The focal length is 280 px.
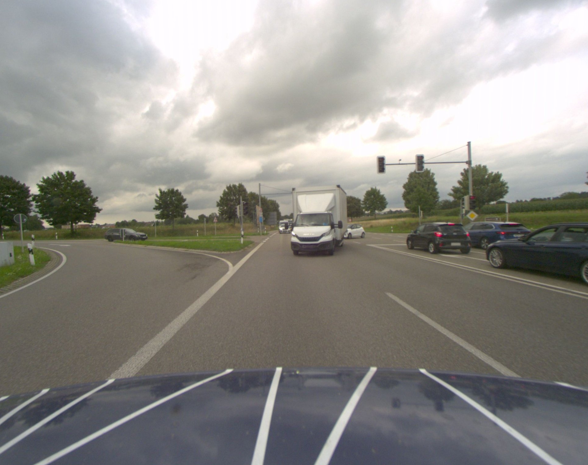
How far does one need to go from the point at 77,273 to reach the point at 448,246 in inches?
610

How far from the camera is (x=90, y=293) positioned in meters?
7.32

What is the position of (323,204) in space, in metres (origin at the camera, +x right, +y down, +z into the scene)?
(1.52, -1.49, 15.09)

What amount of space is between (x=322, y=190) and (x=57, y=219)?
1825 inches

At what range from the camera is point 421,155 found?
21.8 metres

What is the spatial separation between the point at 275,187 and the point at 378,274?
31838mm

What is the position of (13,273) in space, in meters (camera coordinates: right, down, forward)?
(-10.35, 1.52, 9.76)

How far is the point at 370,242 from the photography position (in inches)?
886

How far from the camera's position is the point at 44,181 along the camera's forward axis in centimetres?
4153

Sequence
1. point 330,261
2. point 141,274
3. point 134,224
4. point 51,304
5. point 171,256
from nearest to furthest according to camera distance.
point 51,304 → point 141,274 → point 330,261 → point 171,256 → point 134,224

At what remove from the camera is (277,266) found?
36.2 feet

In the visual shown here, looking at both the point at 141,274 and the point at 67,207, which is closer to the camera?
the point at 141,274

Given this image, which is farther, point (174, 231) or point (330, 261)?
point (174, 231)

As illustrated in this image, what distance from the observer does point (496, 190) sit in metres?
51.3

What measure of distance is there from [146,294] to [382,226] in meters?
50.6

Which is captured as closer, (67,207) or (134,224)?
(67,207)

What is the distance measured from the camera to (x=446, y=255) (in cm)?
1358

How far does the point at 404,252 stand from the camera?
15.3 meters

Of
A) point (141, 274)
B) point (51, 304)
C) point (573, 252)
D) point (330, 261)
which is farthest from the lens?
point (330, 261)

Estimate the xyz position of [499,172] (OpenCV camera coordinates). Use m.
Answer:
(35.18, -10.30, 49.88)

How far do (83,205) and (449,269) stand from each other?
5194cm

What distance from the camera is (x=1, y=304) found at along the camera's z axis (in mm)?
6439

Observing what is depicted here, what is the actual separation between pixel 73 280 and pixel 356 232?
23.5 meters
